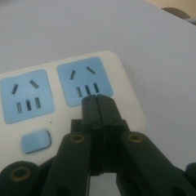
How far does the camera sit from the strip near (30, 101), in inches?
4.6 in.
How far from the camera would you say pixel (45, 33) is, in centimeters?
17.5 cm.
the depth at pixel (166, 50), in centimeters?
18.8 cm.
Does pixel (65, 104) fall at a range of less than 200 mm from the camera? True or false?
True.
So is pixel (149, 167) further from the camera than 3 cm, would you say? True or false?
True.
